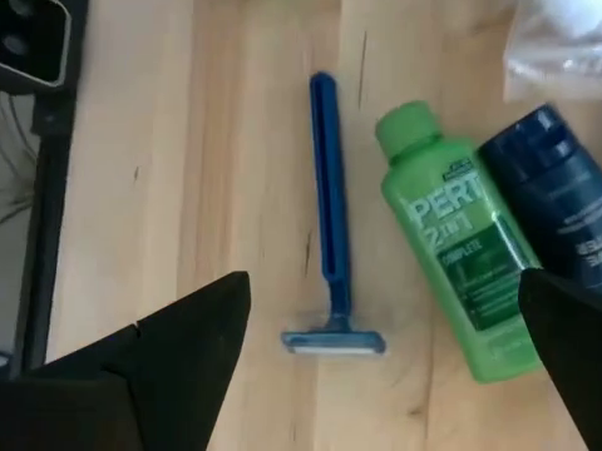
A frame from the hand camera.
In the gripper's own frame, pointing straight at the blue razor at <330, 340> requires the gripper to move down.
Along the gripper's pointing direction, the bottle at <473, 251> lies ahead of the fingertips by 0.023 metres.
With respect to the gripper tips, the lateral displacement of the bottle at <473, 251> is 0.027 metres right.
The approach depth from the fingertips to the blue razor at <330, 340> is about 0.029 metres.
